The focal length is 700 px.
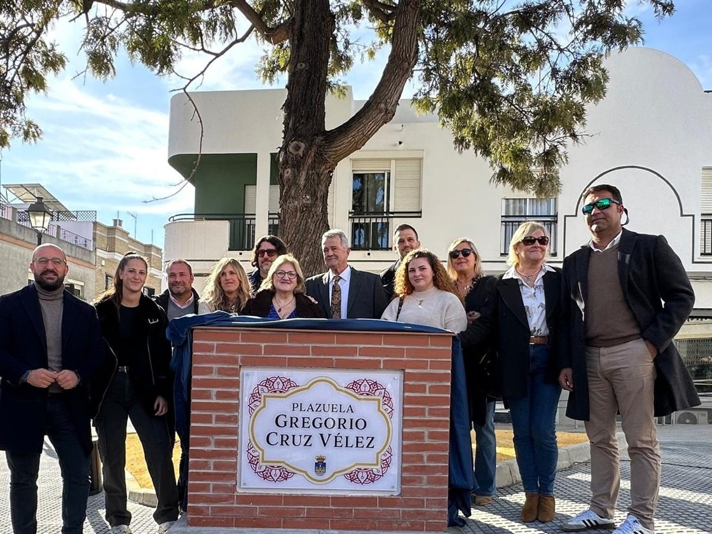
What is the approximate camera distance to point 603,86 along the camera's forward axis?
9882 mm

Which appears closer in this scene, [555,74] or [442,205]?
[555,74]

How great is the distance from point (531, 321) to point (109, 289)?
3082 millimetres

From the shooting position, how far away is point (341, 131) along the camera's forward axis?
800 centimetres

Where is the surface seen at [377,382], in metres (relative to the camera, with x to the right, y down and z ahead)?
(0.13, 0.69, 4.15)

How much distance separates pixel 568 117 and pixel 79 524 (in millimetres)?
8089

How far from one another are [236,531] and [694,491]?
3.96m

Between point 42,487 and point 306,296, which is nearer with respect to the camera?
point 306,296

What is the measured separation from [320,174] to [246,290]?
9.00ft

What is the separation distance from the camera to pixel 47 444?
10.8 m

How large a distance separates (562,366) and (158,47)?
647cm

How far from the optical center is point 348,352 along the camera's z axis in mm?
4129

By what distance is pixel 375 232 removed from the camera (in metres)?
17.3

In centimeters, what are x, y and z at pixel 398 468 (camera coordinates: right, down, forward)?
(25, 118, 412)

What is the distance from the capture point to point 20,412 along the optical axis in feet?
14.4

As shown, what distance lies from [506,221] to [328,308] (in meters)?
12.1

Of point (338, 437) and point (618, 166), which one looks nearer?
point (338, 437)

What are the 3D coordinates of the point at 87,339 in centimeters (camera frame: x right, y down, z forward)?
(-181, 49, 470)

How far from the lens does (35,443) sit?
14.4ft

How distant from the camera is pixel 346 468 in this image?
4.14 meters

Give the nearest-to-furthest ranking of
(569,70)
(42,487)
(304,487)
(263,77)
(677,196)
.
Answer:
1. (304,487)
2. (42,487)
3. (569,70)
4. (263,77)
5. (677,196)

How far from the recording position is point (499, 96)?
387 inches

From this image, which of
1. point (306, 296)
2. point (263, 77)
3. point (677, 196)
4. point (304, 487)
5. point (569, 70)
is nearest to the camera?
point (304, 487)
